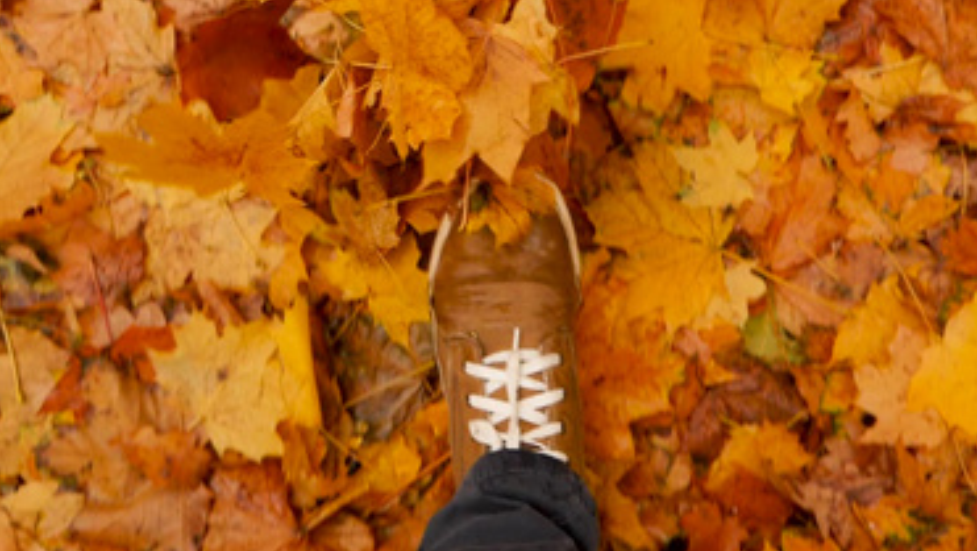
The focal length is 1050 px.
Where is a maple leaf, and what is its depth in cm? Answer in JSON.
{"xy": [211, 151], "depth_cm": 69.0}
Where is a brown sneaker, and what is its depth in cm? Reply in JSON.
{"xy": [509, 338], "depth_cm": 75.5}
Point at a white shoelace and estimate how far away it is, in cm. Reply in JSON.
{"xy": [512, 402], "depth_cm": 73.8}
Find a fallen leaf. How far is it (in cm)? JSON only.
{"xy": [414, 51], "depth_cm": 61.0}
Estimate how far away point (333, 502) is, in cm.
75.4
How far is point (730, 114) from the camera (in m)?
0.767
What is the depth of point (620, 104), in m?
0.773
